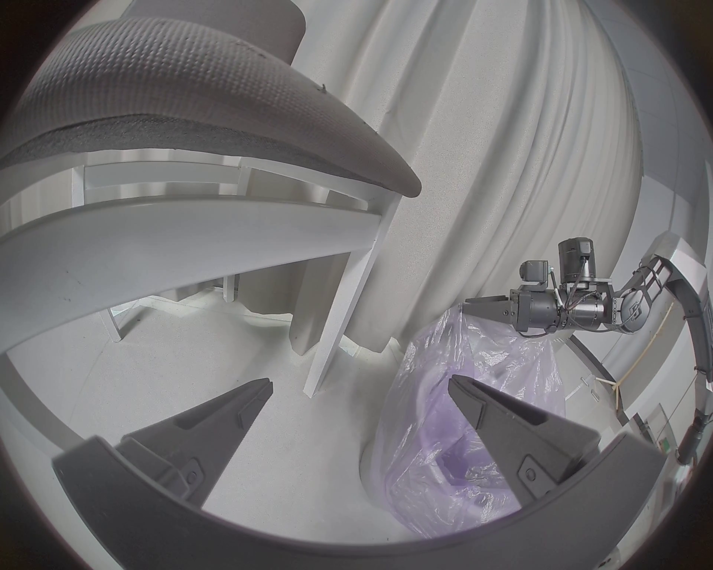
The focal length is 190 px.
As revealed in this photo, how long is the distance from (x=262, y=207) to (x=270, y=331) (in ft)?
1.624

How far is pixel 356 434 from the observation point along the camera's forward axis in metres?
0.343

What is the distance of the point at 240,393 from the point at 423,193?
1.419ft

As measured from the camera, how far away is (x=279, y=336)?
50.1cm

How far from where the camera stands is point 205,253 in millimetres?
67

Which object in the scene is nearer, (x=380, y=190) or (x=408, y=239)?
(x=380, y=190)

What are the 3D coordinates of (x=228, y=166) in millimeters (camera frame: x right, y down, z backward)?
(-268, -252, -319)

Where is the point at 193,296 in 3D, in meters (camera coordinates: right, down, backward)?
(-0.501, 0.033, -0.486)

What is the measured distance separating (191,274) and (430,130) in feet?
1.537

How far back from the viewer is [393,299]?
0.470 meters

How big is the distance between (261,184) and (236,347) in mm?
387

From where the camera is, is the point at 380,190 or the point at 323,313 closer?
the point at 380,190

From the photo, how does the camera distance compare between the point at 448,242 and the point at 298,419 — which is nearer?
the point at 298,419

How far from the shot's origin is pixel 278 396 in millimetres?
359

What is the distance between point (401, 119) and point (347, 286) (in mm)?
298

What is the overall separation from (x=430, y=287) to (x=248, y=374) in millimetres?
511

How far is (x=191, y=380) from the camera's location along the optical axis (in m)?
0.298

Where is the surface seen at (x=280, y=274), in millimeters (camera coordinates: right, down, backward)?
(-187, -28, -458)

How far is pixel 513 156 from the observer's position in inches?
12.00

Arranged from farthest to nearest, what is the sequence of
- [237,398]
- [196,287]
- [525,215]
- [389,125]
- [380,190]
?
[196,287] > [525,215] > [389,125] > [380,190] > [237,398]

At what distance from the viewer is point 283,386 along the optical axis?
0.384m

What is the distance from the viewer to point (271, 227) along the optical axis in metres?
0.092

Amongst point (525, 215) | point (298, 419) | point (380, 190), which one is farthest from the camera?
point (525, 215)
